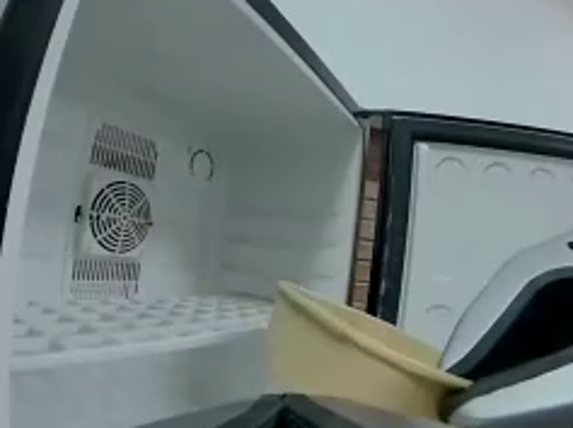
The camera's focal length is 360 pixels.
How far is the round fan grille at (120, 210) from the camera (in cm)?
41.1
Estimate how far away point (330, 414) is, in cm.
9.7
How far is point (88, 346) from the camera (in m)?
0.178
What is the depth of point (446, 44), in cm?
98.9
